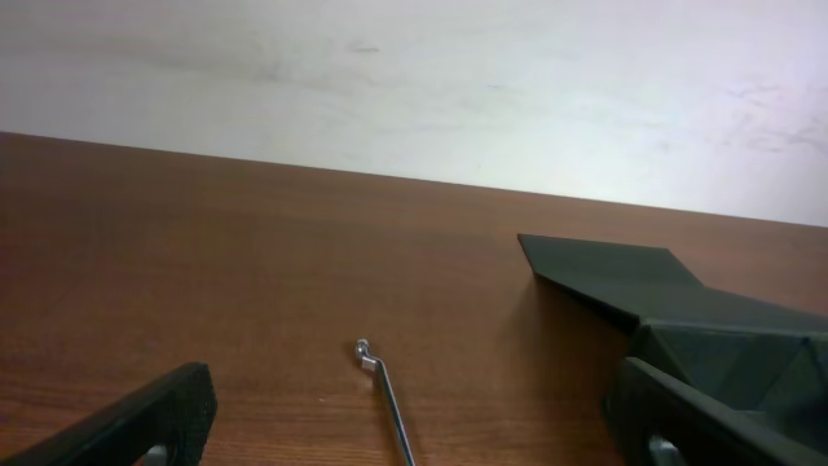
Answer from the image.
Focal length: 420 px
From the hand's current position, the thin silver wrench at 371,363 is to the left.
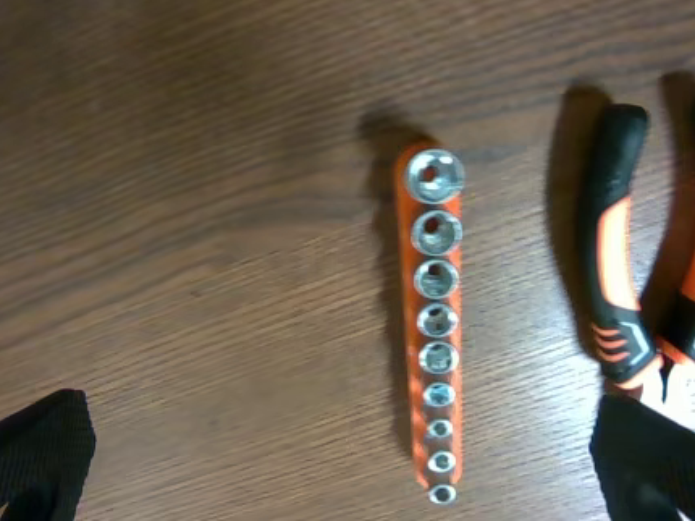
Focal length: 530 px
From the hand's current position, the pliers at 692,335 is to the right.
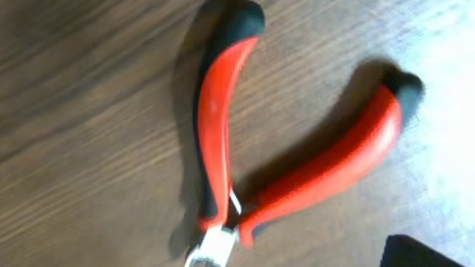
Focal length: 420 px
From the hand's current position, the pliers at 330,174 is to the right.
